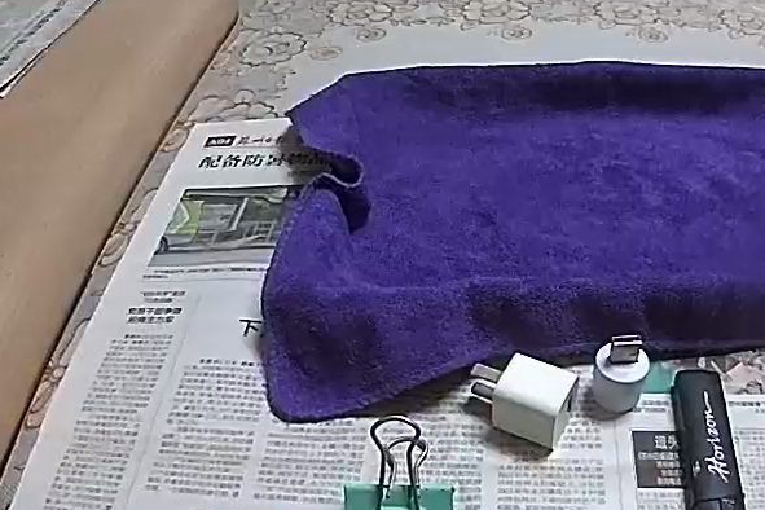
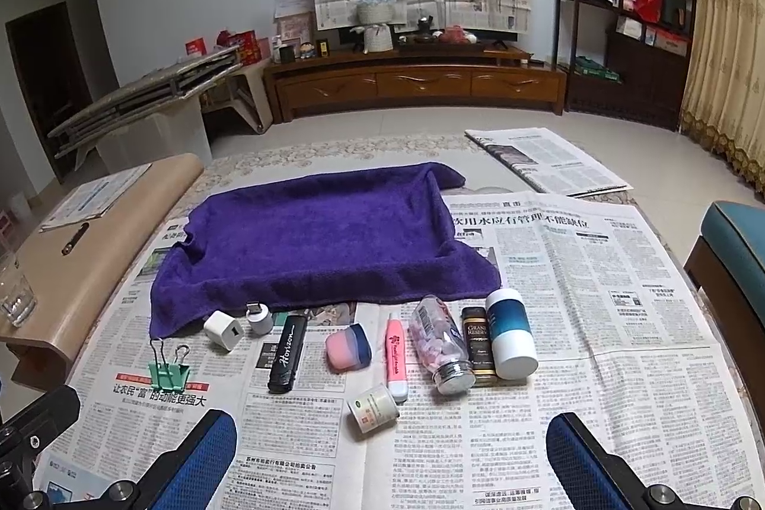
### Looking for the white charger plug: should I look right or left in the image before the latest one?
Right.

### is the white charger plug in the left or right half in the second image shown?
Left.

